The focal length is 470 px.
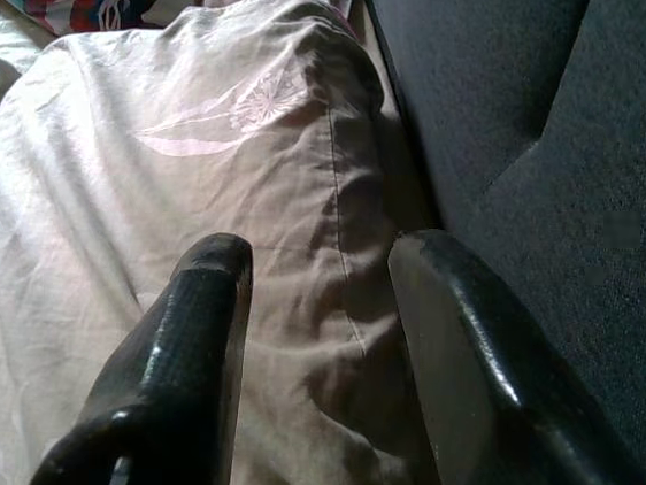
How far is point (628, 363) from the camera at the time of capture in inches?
5.86

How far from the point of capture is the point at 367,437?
19.8cm

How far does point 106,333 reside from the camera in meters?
0.22

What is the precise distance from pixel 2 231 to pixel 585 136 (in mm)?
296

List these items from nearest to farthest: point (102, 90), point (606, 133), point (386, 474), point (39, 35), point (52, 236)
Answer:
point (606, 133) < point (386, 474) < point (52, 236) < point (102, 90) < point (39, 35)

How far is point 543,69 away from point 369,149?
134 millimetres

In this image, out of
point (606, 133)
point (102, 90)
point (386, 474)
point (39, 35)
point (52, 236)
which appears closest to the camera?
point (606, 133)

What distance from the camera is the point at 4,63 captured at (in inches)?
16.60

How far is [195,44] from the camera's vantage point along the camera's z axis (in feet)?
1.18

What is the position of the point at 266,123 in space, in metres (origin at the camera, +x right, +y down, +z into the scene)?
(-0.036, -0.075, 0.288)

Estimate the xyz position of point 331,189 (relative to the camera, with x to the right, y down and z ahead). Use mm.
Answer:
(5, -30, 262)

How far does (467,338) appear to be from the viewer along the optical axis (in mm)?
66

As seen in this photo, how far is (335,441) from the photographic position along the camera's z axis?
0.18 m

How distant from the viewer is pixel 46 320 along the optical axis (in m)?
0.22

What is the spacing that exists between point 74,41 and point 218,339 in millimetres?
450

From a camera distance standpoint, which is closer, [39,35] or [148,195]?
[148,195]

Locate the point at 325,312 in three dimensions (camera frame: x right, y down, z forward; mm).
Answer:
(1, 33, 220)

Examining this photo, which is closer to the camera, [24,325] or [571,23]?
[571,23]

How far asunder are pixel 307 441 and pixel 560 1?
0.629ft

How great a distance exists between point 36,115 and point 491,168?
12.79 inches

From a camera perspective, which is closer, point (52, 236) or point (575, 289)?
point (575, 289)

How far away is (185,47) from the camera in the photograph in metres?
0.36

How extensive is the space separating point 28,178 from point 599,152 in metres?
0.31
